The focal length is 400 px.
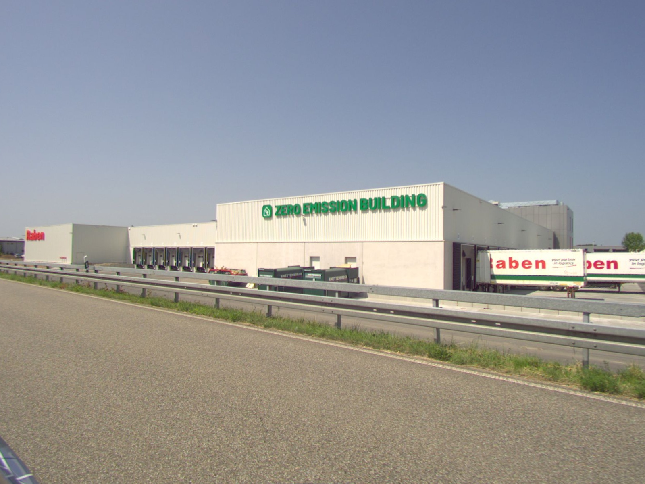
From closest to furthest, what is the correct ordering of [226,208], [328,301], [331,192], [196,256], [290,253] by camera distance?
[328,301]
[331,192]
[290,253]
[226,208]
[196,256]

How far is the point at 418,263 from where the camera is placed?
2968cm

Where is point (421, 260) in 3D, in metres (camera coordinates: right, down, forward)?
(7.18, 1.34, 29.53)

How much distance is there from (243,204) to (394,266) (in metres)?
17.9

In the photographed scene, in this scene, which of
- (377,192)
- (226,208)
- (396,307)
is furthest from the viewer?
(226,208)

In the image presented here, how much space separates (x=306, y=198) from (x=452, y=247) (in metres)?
13.3

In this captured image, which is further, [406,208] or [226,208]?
[226,208]

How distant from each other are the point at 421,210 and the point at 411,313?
8.40 m

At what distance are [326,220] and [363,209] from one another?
3.74 metres

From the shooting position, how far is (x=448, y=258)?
2919 centimetres

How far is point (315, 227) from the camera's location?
35482mm

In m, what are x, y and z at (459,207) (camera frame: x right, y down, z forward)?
(10.80, -2.61, 31.99)

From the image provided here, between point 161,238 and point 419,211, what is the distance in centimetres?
6116

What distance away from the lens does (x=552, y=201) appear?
261 ft

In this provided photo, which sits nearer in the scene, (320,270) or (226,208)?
(320,270)

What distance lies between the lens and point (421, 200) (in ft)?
97.5

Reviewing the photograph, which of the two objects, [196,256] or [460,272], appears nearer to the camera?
[460,272]

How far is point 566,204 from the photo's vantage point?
255ft

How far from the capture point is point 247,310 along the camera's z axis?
2465cm

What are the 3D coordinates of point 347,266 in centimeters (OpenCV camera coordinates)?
(196, 185, 3146)

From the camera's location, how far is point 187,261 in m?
72.7

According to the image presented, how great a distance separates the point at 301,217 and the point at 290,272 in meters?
6.56

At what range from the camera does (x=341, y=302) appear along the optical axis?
2979 centimetres
